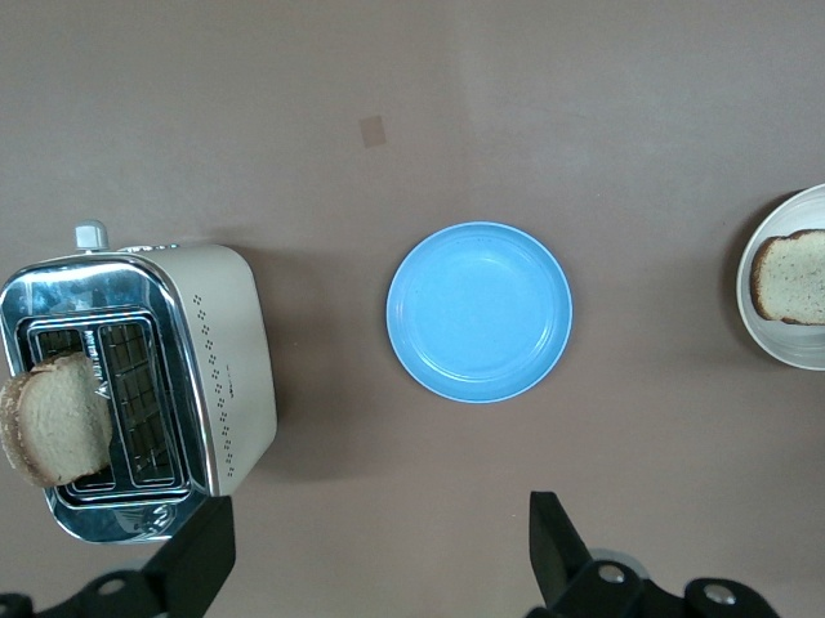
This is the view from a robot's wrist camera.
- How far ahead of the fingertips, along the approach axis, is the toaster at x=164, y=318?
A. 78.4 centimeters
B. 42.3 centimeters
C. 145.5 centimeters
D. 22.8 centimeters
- D. 22.8 centimeters
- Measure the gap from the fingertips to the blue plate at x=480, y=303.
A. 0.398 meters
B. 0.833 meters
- A. 0.398 meters
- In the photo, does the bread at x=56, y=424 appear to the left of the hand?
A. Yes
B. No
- A. Yes
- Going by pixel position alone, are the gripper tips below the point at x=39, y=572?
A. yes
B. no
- B. no
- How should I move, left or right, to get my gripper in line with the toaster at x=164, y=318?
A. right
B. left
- B. left
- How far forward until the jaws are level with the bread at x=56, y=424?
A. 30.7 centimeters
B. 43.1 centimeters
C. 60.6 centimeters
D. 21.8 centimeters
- D. 21.8 centimeters
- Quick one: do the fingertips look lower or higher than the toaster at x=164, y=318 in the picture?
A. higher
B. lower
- B. lower
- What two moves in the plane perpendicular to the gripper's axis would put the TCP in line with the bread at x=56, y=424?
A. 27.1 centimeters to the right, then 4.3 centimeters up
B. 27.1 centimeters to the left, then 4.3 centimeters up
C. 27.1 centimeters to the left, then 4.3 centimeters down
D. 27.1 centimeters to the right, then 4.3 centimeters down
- C. 27.1 centimeters to the left, then 4.3 centimeters down
